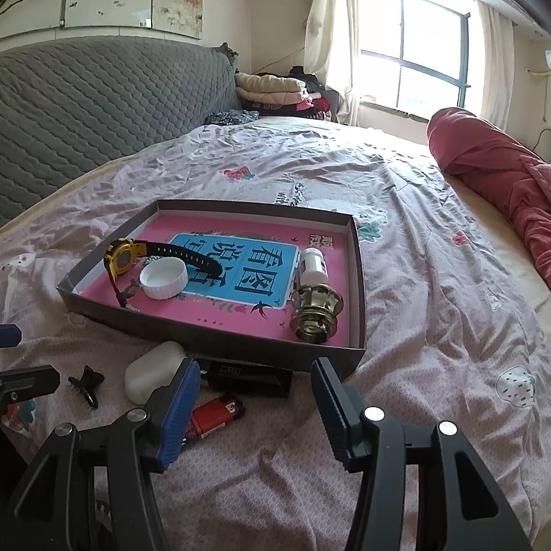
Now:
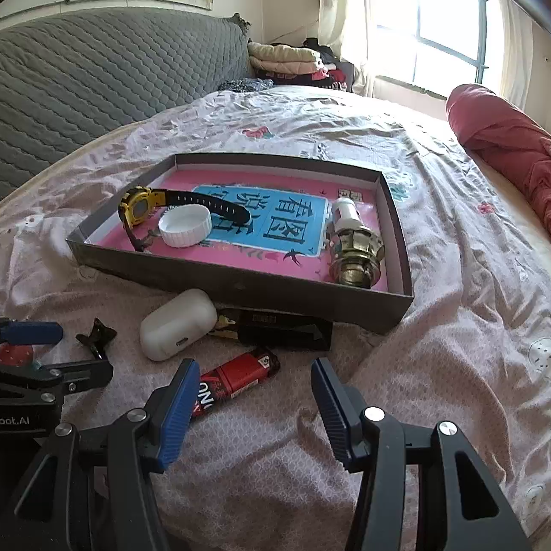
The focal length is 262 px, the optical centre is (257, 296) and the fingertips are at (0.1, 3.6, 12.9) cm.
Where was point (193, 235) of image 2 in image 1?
[170, 289]
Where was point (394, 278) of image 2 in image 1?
[354, 326]
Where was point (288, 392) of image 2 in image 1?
[252, 434]
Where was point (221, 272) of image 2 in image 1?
[193, 328]
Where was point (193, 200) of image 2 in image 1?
[172, 252]
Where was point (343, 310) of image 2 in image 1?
[301, 362]
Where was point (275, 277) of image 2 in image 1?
[239, 335]
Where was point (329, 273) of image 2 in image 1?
[290, 327]
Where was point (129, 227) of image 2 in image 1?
[113, 279]
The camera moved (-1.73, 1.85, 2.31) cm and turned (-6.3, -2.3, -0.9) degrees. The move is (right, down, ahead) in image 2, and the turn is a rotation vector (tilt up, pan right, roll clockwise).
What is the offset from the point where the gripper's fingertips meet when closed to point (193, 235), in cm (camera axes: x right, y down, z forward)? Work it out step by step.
Same point in image 1: (170, 289)
Lens distortion: too large to triangulate
Depth ~ 22.0 cm
Right of the camera ~ -5.6 cm
Down from the camera ~ -5.4 cm
Offset = (right, down, depth) - fingertips = (-5.6, -5.4, 22.0) - (0.1, 3.6, 12.9) = (-5.7, -9.0, 9.1) cm
Between the fingers? no
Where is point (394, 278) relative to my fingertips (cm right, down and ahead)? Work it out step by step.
Same point in image 1: (354, 326)
Lens distortion: too large to triangulate
Depth ~ 18.0 cm
Right of the camera ~ 10.4 cm
Down from the camera ~ -1.4 cm
Offset = (right, down, depth) - fingertips = (10.4, -1.4, 18.0) - (0.1, 3.6, 12.9) = (10.3, -5.0, 5.1) cm
Between the fingers? no
